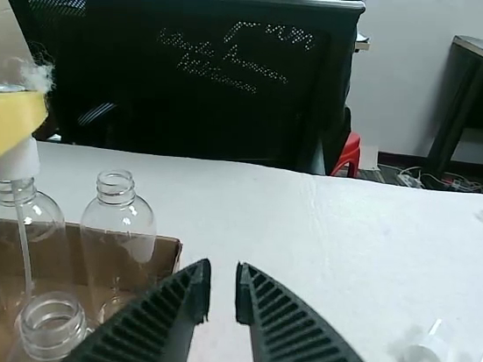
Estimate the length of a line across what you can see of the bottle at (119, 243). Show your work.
Physical span ≈ 4.0 cm
Endpoints: (83, 249), (155, 238)
Apparent span = √((155 - 83)² + (249 - 238)²) = 73 px
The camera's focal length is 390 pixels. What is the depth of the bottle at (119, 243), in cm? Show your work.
Distance from the camera = focal length · physical span / apparent span = 390 · 4.0 / 73 = 21.4 cm
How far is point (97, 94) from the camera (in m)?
0.64
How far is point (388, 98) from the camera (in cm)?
231.5
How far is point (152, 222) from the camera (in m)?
0.23
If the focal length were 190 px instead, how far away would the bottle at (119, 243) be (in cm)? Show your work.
Distance from the camera = focal length · physical span / apparent span = 190 · 4.0 / 73 = 10.4 cm
